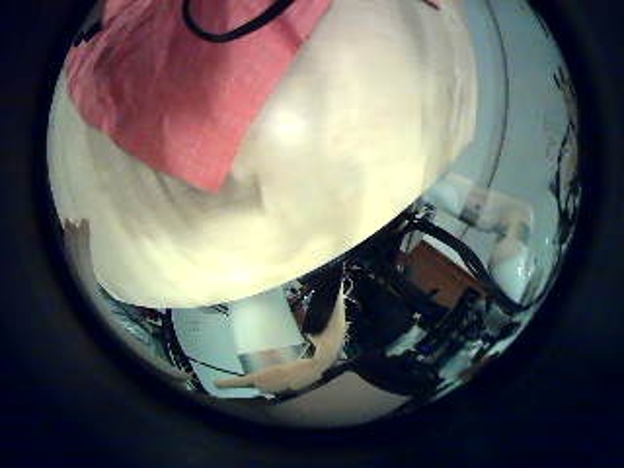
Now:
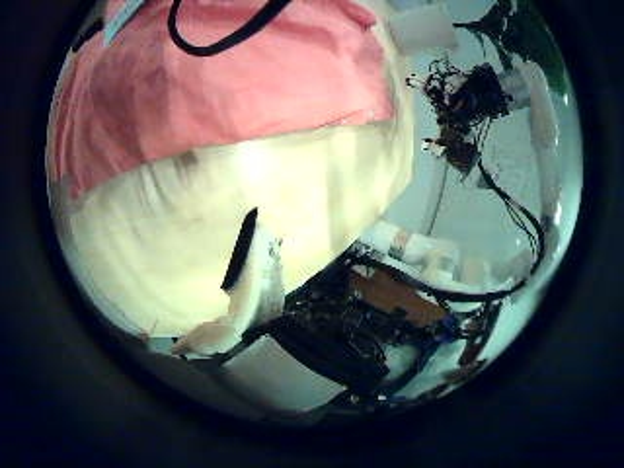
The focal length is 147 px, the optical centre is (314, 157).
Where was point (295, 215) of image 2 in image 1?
[359, 101]
